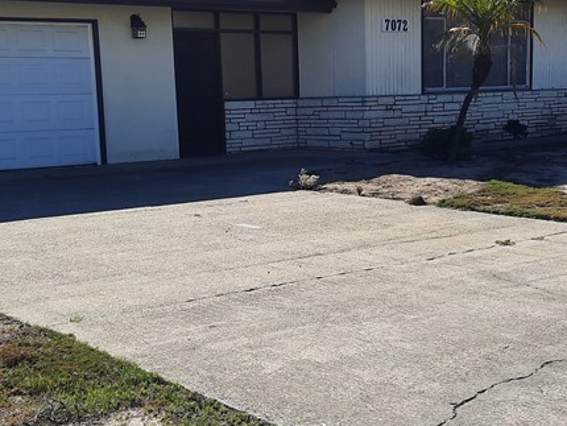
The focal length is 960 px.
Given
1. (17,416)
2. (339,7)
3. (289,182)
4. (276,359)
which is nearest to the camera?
(17,416)

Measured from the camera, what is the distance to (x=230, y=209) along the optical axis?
11266 millimetres

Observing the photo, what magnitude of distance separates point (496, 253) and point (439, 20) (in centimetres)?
1089

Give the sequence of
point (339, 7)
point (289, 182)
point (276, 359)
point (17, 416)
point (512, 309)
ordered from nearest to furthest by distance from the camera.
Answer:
point (17, 416) → point (276, 359) → point (512, 309) → point (289, 182) → point (339, 7)

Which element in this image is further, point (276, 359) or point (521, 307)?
point (521, 307)

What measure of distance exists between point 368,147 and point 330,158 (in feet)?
4.57

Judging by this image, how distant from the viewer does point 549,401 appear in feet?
14.7

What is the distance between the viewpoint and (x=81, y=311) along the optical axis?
632 cm

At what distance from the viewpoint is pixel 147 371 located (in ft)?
16.4

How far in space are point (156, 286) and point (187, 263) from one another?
96cm

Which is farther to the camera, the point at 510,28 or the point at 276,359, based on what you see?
the point at 510,28

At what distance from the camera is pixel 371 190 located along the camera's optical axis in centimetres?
1254

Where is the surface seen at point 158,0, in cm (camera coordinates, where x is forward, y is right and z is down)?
(1576, -202, -343)

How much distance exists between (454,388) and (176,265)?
144 inches

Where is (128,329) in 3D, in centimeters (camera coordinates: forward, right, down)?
(587, -94, 71)

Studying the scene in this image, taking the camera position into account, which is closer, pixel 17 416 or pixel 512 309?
pixel 17 416

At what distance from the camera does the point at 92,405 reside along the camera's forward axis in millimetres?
4541

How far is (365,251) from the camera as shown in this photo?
8.49 metres

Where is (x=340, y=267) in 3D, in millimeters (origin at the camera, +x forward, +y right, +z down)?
(7770, 464, 439)

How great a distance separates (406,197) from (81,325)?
6.62 meters

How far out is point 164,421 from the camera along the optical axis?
4.32 m

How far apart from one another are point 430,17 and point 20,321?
1364 cm

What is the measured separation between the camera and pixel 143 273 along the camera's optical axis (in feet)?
24.9
